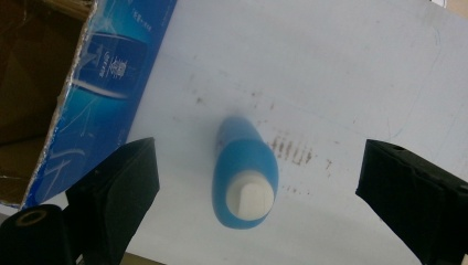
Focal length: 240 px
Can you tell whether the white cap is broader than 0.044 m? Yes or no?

no

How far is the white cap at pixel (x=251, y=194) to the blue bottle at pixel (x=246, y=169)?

The distance separating the white cap at pixel (x=251, y=194) and the blue bottle at pixel (x=246, y=169) is roughly 0.019 m.

